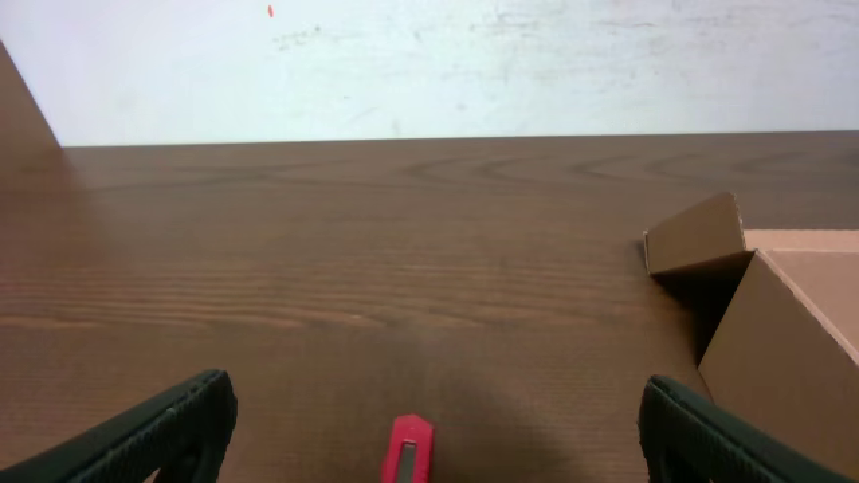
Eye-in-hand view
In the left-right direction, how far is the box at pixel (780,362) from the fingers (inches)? 6.8 inches to the right
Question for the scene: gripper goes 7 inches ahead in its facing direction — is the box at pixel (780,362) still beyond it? no
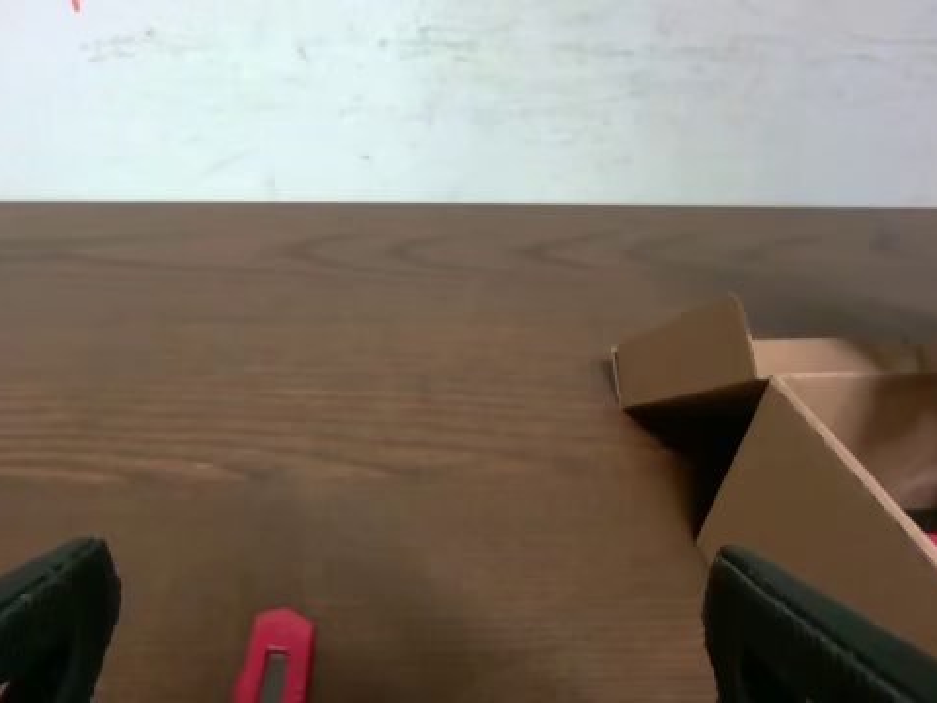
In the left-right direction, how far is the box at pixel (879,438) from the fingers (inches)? 8.0 inches to the right
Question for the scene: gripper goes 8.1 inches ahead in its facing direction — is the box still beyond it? no
